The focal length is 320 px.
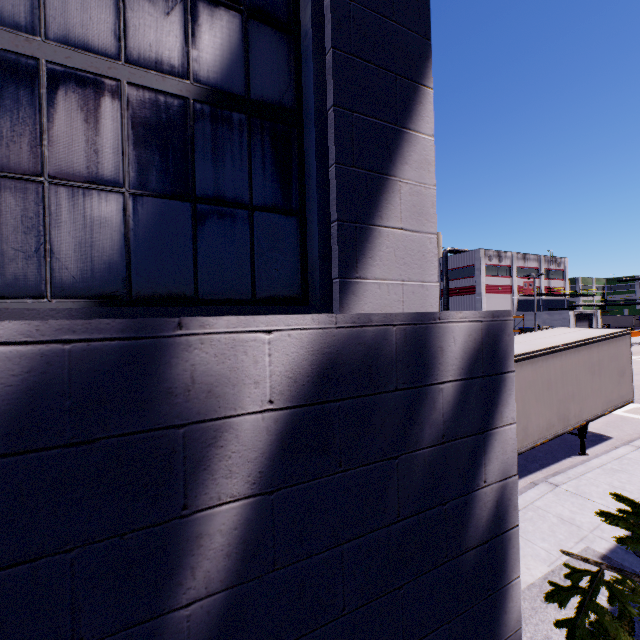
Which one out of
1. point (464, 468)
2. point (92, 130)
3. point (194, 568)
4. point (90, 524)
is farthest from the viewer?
point (464, 468)

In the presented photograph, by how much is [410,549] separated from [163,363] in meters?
0.97

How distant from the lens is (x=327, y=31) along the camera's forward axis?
118 cm

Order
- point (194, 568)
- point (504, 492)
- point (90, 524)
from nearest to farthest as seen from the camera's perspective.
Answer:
1. point (90, 524)
2. point (194, 568)
3. point (504, 492)

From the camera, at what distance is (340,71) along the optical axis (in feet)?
3.86

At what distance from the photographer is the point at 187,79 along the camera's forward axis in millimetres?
1067

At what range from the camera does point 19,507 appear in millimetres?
611

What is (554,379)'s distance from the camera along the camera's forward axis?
9.98 m

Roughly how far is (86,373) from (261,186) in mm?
838

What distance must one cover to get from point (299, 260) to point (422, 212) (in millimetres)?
569

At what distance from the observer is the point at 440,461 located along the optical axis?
111cm

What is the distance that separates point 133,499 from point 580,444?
14.7 m

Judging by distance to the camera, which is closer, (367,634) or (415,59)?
(367,634)

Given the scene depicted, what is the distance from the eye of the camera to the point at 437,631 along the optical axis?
43.1 inches

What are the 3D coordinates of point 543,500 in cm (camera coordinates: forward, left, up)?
(820, -573, -463)

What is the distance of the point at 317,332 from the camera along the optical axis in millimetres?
901

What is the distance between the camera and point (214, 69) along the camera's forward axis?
3.63 ft

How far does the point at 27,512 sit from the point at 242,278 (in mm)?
793

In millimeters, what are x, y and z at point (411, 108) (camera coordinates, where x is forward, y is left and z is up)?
(1329, -380, 878)

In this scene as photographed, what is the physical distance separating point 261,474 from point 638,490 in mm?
12088

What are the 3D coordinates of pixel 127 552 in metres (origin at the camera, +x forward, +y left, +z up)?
(0.69, 0.42, -0.50)

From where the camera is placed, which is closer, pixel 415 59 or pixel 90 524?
pixel 90 524

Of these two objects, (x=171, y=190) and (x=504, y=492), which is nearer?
(x=171, y=190)
